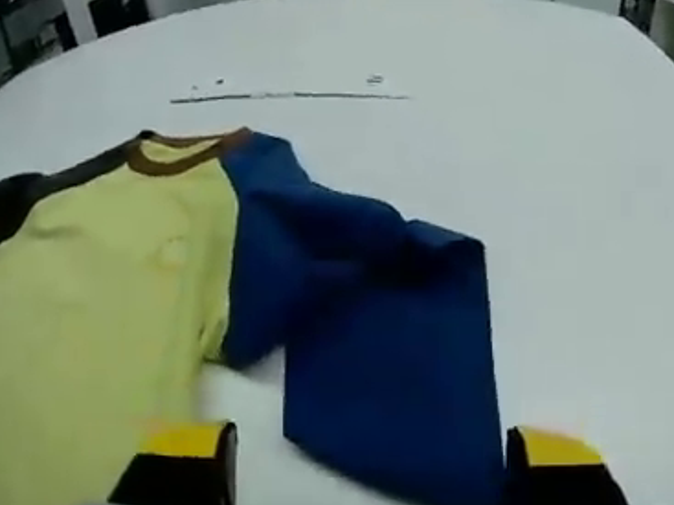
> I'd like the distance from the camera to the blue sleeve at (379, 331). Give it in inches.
Its depth is about 7.3 in.
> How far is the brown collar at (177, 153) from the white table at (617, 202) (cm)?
Somewhere around 37.2 cm.
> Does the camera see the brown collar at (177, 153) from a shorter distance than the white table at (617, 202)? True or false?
false
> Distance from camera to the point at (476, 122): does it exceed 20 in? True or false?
false
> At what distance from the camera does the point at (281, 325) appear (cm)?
It's about 19.1 cm away.
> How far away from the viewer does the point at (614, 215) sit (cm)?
Around 22.2 cm.
